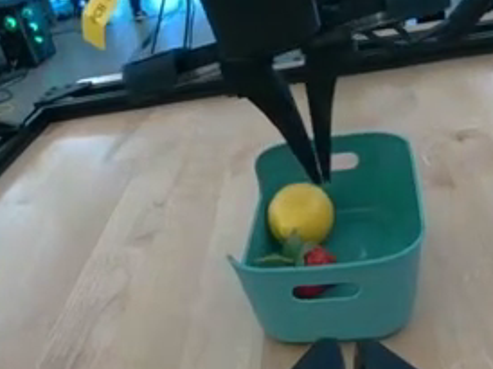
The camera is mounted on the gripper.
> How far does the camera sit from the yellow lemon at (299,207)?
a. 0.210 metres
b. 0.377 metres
b
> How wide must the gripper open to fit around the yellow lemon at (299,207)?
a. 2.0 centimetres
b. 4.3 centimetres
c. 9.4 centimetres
b
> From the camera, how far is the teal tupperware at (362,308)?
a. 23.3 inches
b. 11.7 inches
b
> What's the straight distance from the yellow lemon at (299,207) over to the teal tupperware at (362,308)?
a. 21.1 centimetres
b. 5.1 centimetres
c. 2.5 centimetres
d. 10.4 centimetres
d
